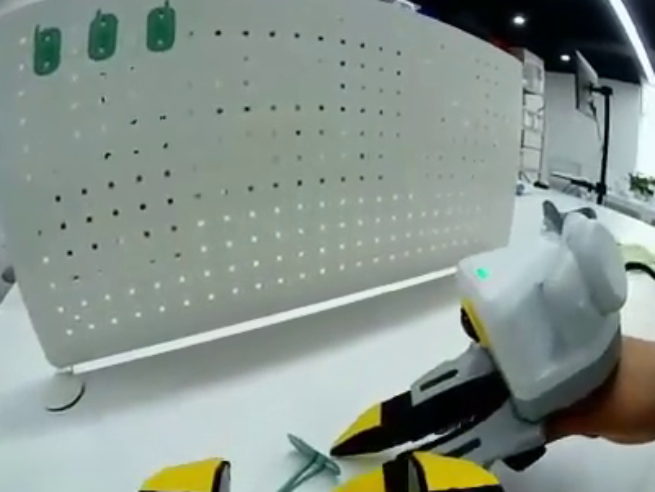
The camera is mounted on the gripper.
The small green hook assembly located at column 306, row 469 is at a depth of 19 centimeters.
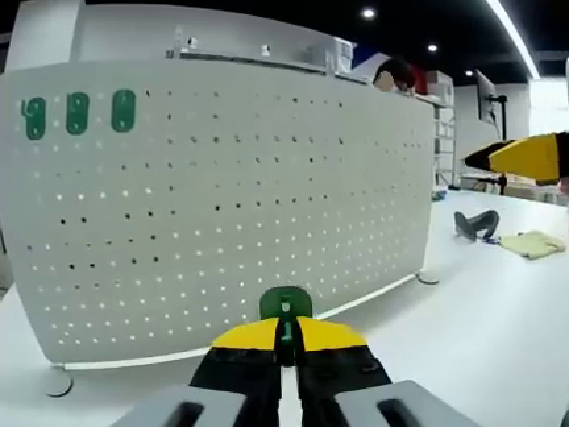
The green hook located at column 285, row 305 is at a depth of 13 centimeters.
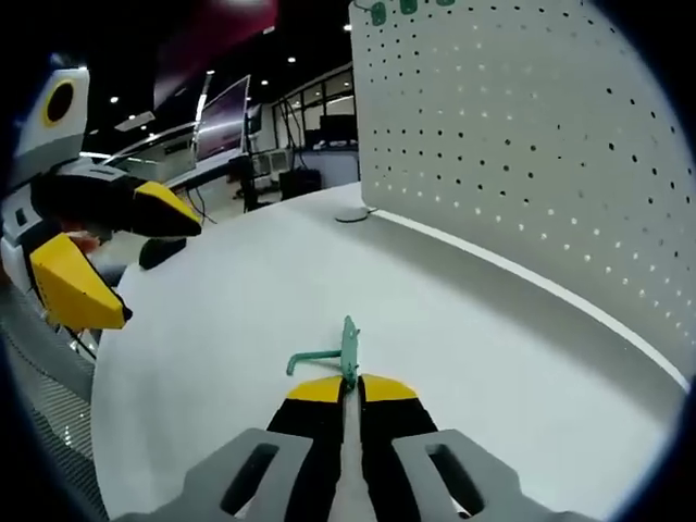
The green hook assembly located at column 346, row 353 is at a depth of 12 centimeters.
